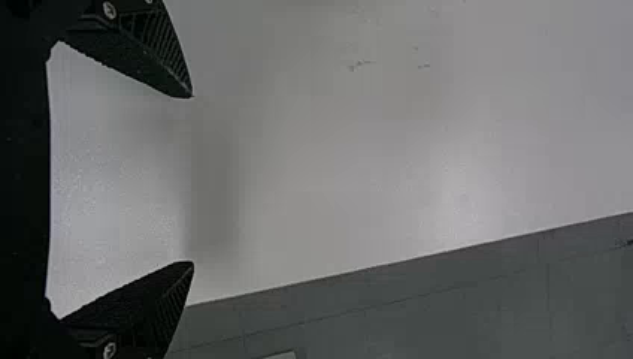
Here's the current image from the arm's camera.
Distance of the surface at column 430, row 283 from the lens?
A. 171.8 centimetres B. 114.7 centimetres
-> B
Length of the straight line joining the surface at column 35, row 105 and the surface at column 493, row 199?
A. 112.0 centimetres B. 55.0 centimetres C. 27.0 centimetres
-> C
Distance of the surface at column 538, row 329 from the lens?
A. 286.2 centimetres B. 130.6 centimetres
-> B
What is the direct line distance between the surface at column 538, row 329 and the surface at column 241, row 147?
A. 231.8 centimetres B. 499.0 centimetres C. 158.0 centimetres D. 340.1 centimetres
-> C
